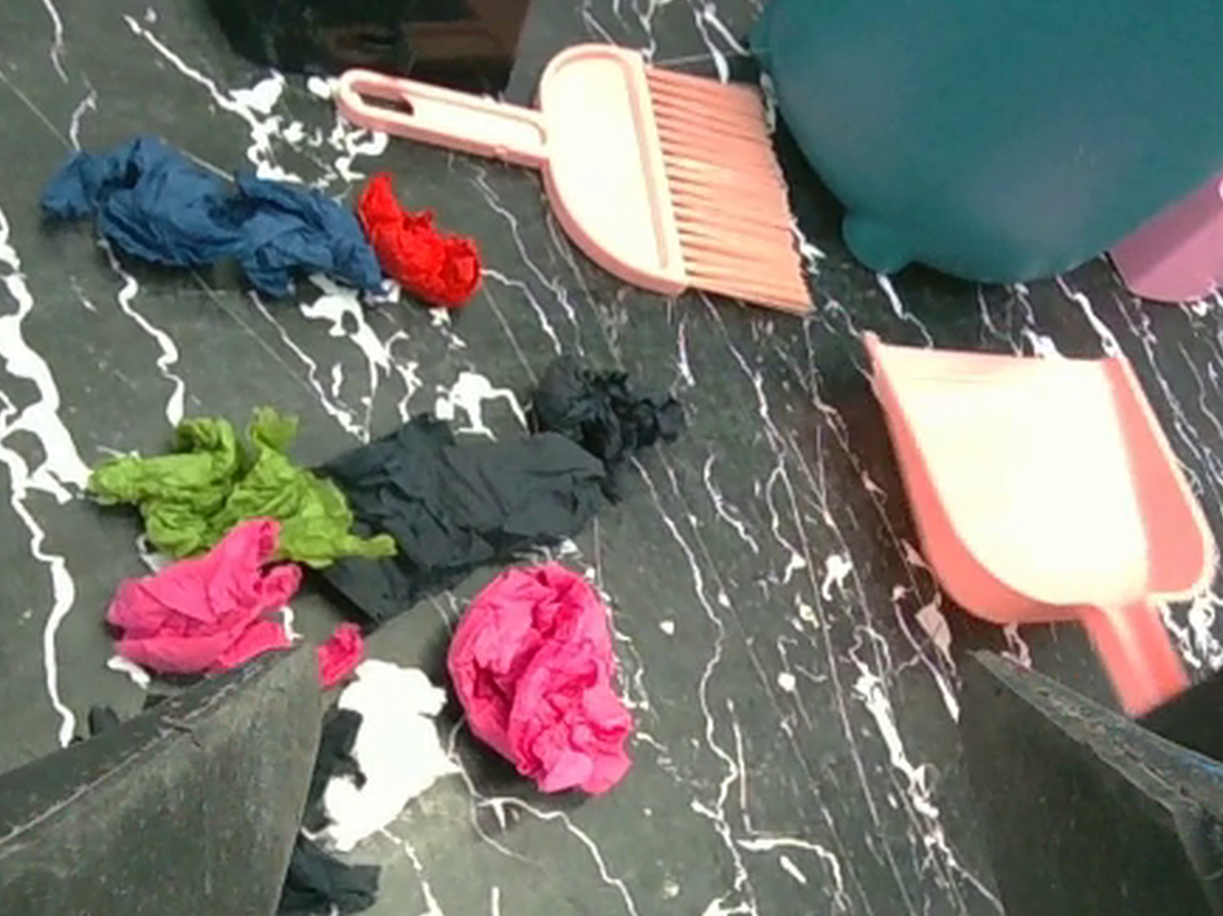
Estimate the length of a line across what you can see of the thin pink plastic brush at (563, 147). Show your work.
Physical size: about 19.2 cm
Endpoints: (343, 81), (791, 215)
Apparent size = sqrt((791 - 343)^2 + (215 - 81)^2) = 468 px
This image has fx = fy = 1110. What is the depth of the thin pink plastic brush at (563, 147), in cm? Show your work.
Distance = focal length * physical size / apparent size = 1110 * 19.2 / 468 = 45.5 cm
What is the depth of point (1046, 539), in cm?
47.3
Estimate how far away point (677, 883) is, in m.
0.339
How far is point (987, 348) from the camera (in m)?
0.525
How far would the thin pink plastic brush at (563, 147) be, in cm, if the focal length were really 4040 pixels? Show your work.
Distance = focal length * physical size / apparent size = 4040 * 19.2 / 468 = 165.7 cm
